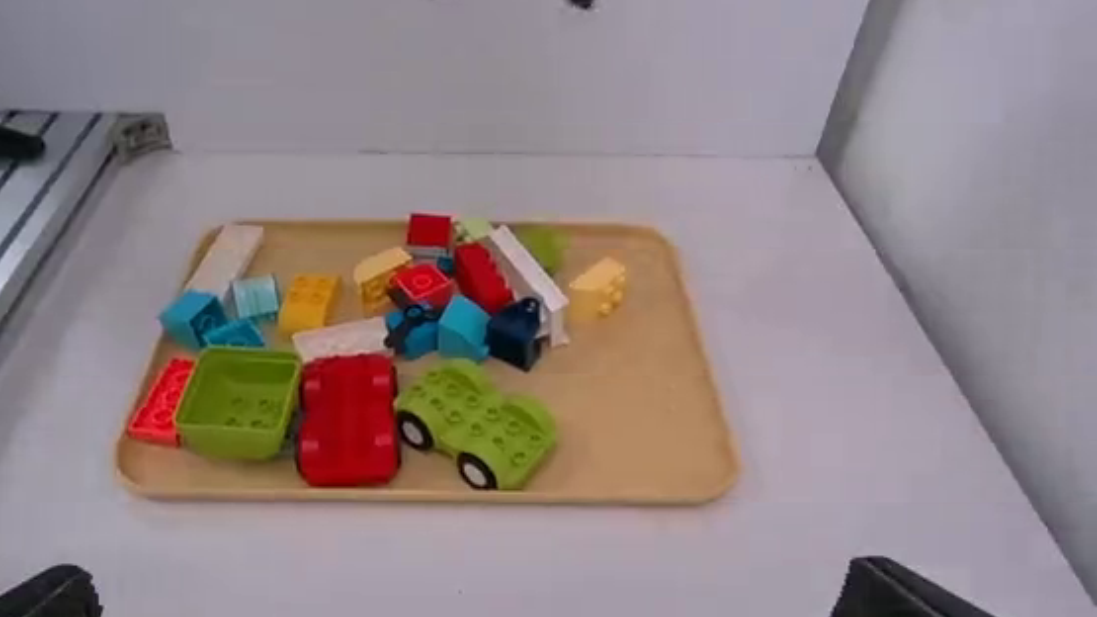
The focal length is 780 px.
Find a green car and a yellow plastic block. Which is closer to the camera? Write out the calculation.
Green car: at (497, 436), depth ≈ 46.5 cm
Yellow plastic block: at (309, 301), depth ≈ 55.5 cm
Comparison: 46.5 < 55.5
Closer to the camera: green car
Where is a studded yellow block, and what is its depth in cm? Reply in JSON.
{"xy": [374, 271], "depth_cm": 56.1}
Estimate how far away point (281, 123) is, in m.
0.730
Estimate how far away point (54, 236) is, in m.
0.608
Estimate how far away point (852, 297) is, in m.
0.603
